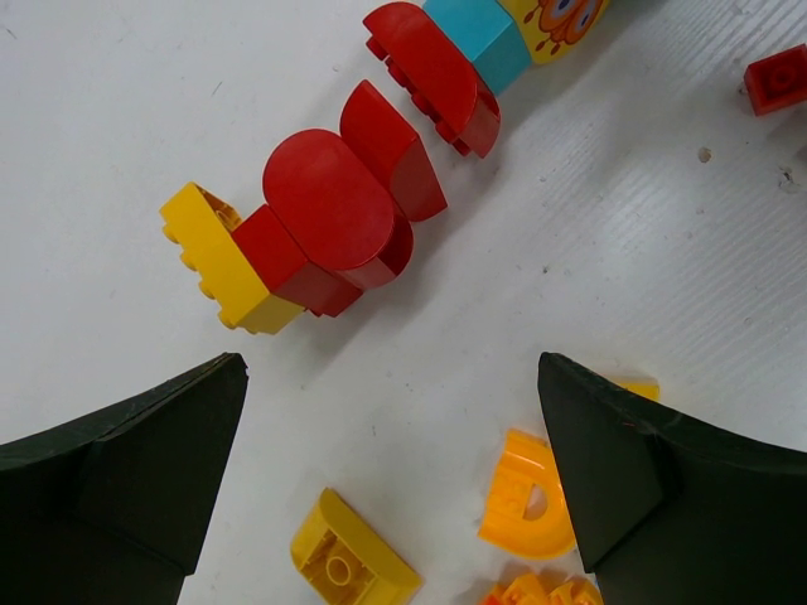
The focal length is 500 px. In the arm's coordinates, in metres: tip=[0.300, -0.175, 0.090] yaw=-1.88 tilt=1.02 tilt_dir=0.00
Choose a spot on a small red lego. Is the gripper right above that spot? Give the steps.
Small red lego: pixel (447, 88)
Where the gripper would land: (470, 355)
Error right in the picture ≈ 0.012 m (as if seen from straight overhead; perspective puts the point's pixel left of the landing spot)
Error up in the picture ≈ 0.094 m
Picture right, in the arm's axes = (cos(yaw), sin(yaw)) = (cos(-1.88), sin(-1.88)) = (-0.304, -0.953)
Picture up, in the arm's axes = (-sin(yaw), cos(yaw)) = (0.953, -0.304)
Move = error right · picture right + error up · picture up = 0.012 · (-0.304, -0.953) + 0.094 · (0.953, -0.304) = (0.086, -0.040) m
Target = tip + move = (0.300, -0.175) + (0.086, -0.040) = (0.386, -0.215) m
Distance to move = √(0.086² + (-0.040)²) = 0.095 m
Lined up (within 0.02 m)? 0.095 ≥ 0.02, so no
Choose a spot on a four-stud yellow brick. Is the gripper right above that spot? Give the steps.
Four-stud yellow brick: pixel (199, 223)
Where the gripper would land: (470, 355)
Error right in the picture ≈ -0.087 m
Error up in the picture ≈ 0.053 m
Picture right, in the arm's axes = (cos(yaw), sin(yaw)) = (cos(-1.88), sin(-1.88)) = (-0.304, -0.953)
Picture up, in the arm's axes = (-sin(yaw), cos(yaw)) = (0.953, -0.304)
Move = error right · picture right + error up · picture up = -0.087 · (-0.304, -0.953) + 0.053 · (0.953, -0.304) = (0.077, 0.067) m
Target = tip + move = (0.300, -0.175) + (0.077, 0.067) = (0.377, -0.108) m
Distance to move = √(0.077² + 0.067²) = 0.102 m
Lined up (within 0.02 m)? 0.102 ≥ 0.02, so no
